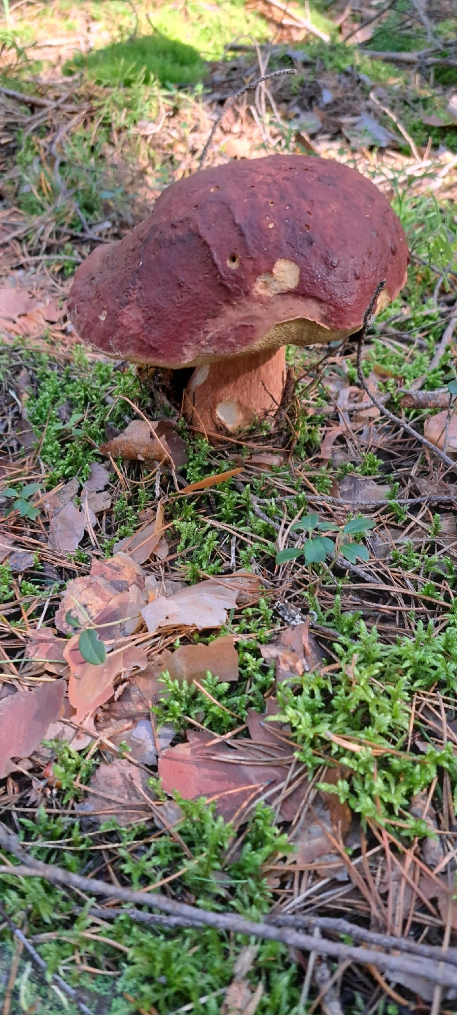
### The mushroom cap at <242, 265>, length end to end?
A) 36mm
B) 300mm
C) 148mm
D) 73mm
C

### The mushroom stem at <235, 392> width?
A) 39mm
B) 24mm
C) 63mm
A

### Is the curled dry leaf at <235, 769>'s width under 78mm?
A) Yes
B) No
A

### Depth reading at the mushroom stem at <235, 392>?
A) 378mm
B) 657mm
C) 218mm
A

